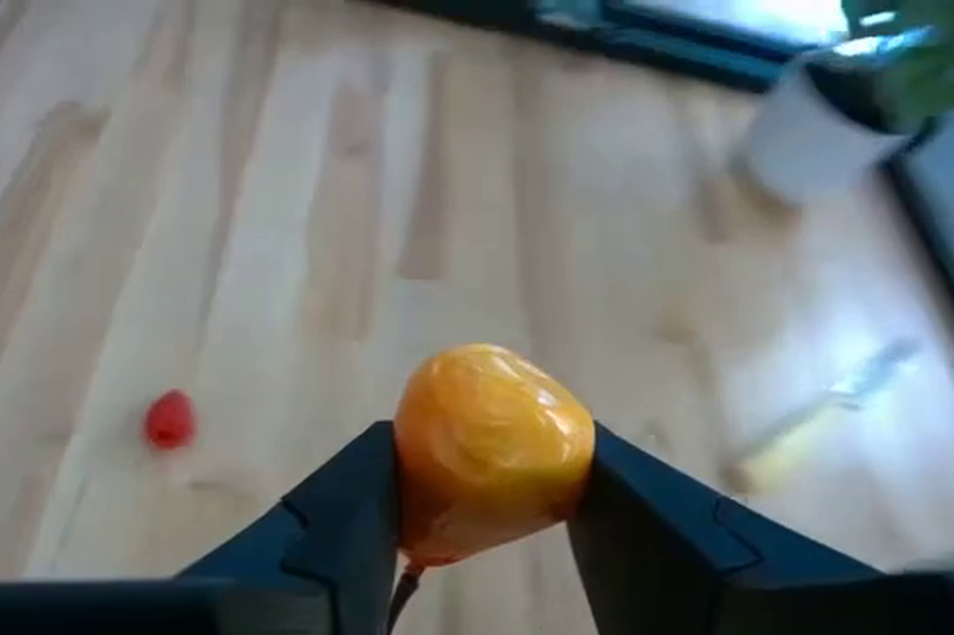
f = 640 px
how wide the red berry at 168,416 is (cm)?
Maybe 2.4 cm.
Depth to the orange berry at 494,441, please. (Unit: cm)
About 8.3 cm.
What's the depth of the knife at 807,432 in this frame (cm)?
About 38.6 cm from the camera.
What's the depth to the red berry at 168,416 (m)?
Maybe 0.298 m.
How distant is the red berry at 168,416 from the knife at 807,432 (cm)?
Best guess: 36.5 cm.
